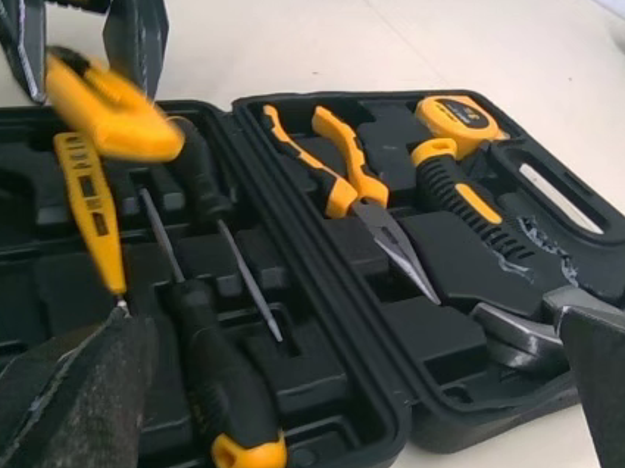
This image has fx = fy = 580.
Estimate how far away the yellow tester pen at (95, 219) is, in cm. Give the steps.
Actual size ≈ 1.5 cm
Opposite edges: (78, 225), (114, 213)
Size in pixels = √((114 − 78)² + (225 − 213)²) = 38 px
Distance = focal length × actual size / size in pixels = 580 × 1.5 / 38 = 22.9 cm
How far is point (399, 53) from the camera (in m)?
0.489
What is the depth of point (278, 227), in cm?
25.4
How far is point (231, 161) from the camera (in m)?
0.284
